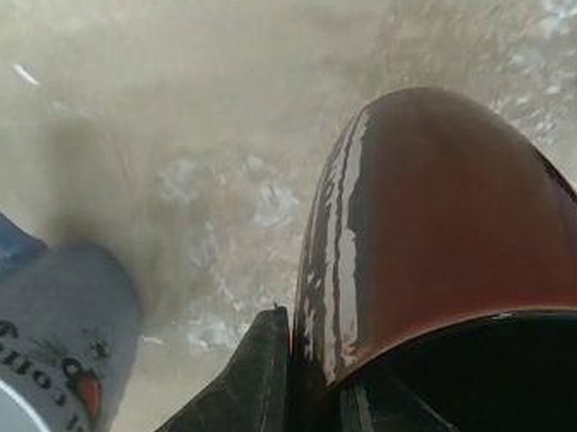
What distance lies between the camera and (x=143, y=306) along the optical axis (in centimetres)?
26.7

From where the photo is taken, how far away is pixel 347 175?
0.458ft

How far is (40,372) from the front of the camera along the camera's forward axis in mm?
186

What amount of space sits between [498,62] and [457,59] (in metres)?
0.01

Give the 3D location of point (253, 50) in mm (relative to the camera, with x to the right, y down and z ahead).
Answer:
(-10, -50, 227)

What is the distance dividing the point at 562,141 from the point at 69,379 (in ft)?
0.51

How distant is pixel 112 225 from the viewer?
0.26 m

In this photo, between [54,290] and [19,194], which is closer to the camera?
[54,290]

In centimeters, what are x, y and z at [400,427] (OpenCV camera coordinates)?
(1.3, 2.5, 8.7)

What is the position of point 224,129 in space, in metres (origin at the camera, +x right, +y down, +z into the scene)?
(-0.020, -0.027, 0.238)

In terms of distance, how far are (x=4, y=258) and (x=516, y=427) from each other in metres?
0.16

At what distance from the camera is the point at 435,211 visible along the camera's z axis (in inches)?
4.70

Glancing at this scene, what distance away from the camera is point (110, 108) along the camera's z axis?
0.789 ft

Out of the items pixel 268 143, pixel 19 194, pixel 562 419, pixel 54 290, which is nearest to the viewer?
pixel 562 419

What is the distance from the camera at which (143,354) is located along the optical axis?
27.5cm

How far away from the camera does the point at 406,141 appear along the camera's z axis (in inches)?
5.43

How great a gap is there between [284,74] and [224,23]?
2.3 cm

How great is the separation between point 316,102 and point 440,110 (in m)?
0.09

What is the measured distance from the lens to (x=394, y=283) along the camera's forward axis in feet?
0.36

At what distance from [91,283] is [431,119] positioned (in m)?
0.13

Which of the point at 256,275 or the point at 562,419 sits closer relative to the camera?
the point at 562,419

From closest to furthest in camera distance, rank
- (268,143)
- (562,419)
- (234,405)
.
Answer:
1. (234,405)
2. (562,419)
3. (268,143)

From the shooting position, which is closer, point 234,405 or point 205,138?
point 234,405
